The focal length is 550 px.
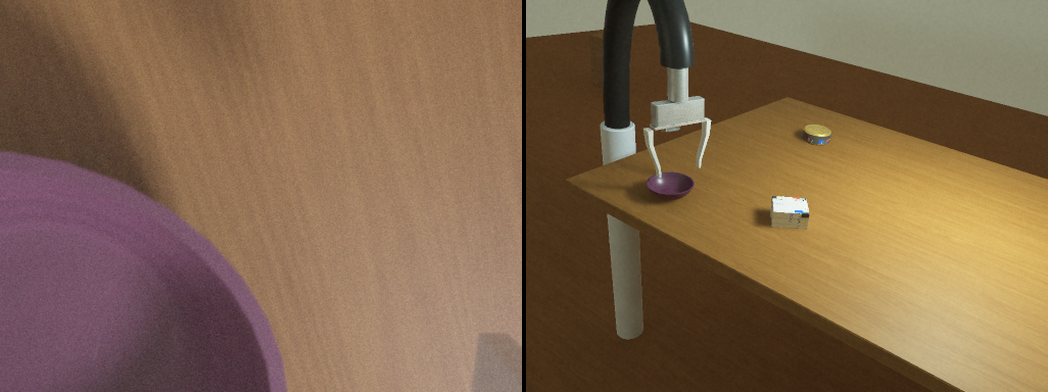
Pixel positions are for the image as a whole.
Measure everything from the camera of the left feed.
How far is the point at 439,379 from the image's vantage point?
0.456 ft

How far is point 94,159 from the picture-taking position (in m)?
0.115

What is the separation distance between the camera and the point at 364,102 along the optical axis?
11.5 cm

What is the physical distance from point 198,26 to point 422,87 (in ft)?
0.155

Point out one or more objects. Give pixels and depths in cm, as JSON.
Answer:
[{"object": "bowl", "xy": [56, 286], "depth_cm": 12.0}]

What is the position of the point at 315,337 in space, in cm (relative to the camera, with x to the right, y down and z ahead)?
(1.3, 3.4, 13.3)

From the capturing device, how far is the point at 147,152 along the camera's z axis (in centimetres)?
11.6

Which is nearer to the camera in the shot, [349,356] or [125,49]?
[125,49]

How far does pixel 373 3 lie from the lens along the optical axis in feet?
0.358

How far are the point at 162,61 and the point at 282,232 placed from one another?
0.045m

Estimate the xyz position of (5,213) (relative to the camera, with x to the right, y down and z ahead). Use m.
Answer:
(-0.052, 0.004, 0.110)

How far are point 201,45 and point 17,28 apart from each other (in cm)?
3.6

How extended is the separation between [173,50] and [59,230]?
0.148 feet

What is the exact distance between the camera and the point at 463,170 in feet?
0.399

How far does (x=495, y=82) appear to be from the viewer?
0.380ft

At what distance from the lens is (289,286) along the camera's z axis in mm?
128
